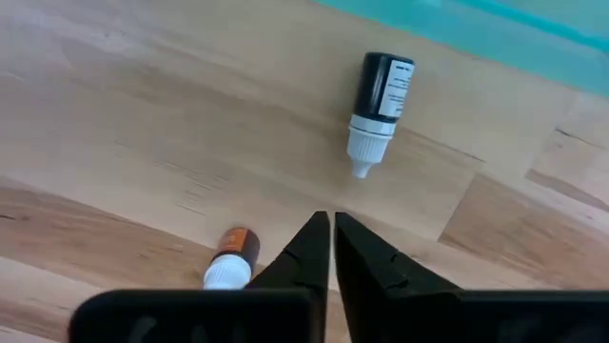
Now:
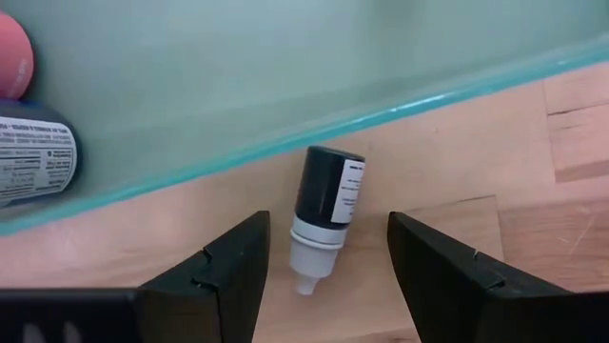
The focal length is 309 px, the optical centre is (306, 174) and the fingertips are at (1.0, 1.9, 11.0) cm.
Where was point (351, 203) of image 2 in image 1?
[398, 100]
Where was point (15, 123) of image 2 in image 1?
out of view
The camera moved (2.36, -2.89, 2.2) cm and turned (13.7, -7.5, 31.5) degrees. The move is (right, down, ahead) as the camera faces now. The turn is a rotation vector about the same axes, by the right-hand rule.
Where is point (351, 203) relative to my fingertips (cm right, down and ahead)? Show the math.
Same point in image 1: (398, 100)
Lens distortion: small
Corrected for the turn = (398, 100) rotated by (-13.7, 7.5, -31.5) degrees = (404, 123)
Shift in y = 123 - 203 = -80 px
Pixels from centre = 123 - 174 = -51 px
Depth = (focal length · move down - pixels from centre · move ahead) / shift = (309 · (-2.89) - (-51) · 2.2) / (-80) = (-893.01 - (-112.2)) / (-80) = -780.81 / (-80) = 9.8 cm
Right of the camera = (x - centre x) · depth / focal length = (351 - 306) · 9.8 / 309 = 1.4 cm
Down from the camera = (y - centre y) · depth / focal length = (203 - 174) · 9.8 / 309 = 0.9 cm
Offset = (right, down, depth) - fingertips = (1.4, 0.9, 9.8) - (1.0, 1.9, 11.0) = (0.4, -1.0, -1.2) cm
Between the fingers? maybe
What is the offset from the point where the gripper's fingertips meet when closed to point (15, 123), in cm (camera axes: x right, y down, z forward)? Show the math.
Same point in image 1: out of view, so can't triangulate
Depth by eye ≈ 9.0 cm
Right of the camera = (x - centre x) · depth / focal length = (15 - 306) · 9.0 / 309 = -8.5 cm
Down from the camera = (y - centre y) · depth / focal length = (123 - 174) · 9.0 / 309 = -1.5 cm
Offset = (right, down, depth) - fingertips = (-8.5, -1.5, 9.0) - (1.0, 1.9, 11.0) = (-9.5, -3.4, -2.0) cm
Between the fingers? no
